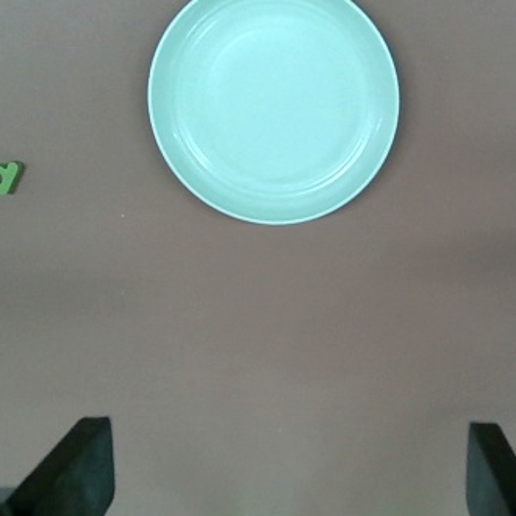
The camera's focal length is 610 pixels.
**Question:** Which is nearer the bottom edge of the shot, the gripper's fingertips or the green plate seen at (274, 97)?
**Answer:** the gripper's fingertips

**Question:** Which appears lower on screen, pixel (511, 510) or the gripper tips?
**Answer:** pixel (511, 510)

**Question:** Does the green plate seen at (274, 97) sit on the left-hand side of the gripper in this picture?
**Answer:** yes

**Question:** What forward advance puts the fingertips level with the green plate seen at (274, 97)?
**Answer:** approx. 13.8 inches

